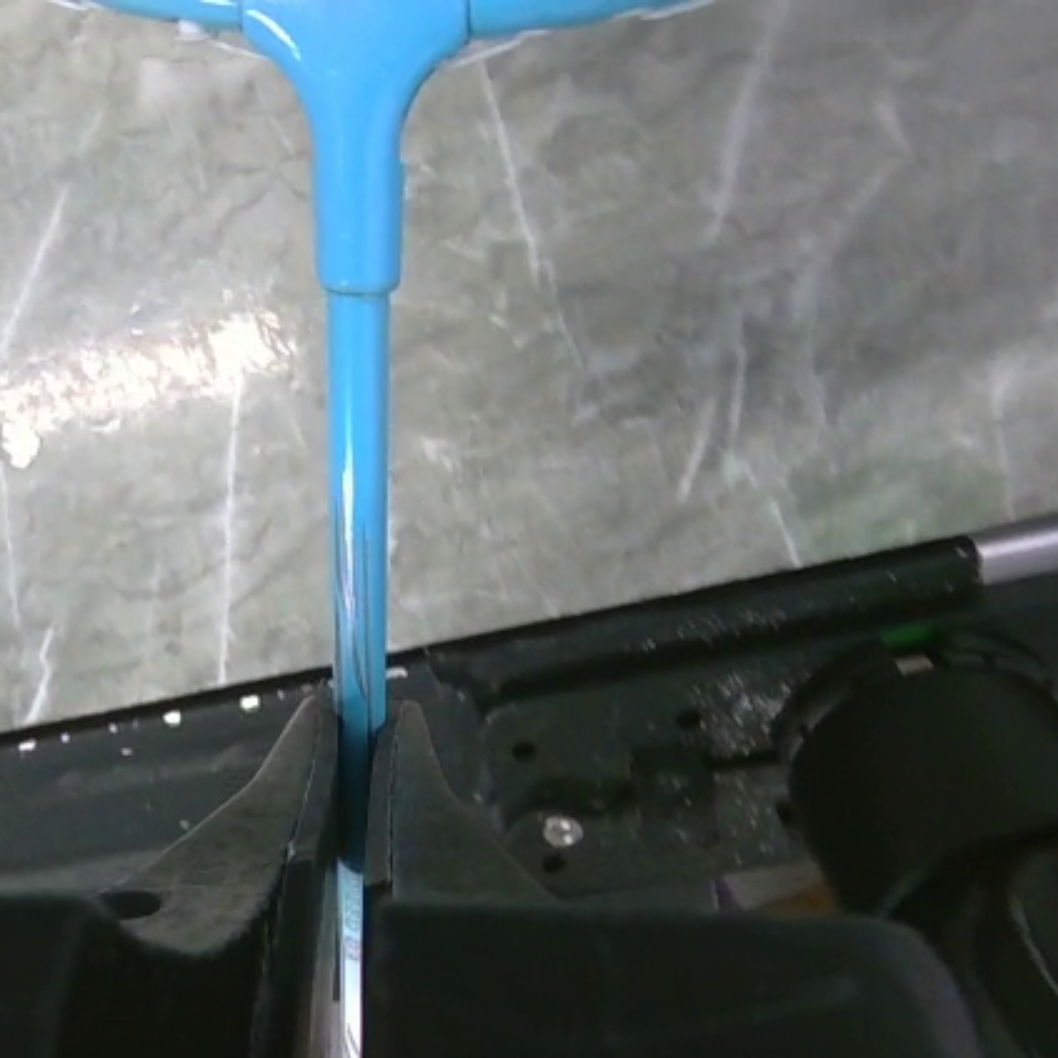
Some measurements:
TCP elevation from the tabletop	81mm.
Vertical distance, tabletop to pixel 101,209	0mm.
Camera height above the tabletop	199mm.
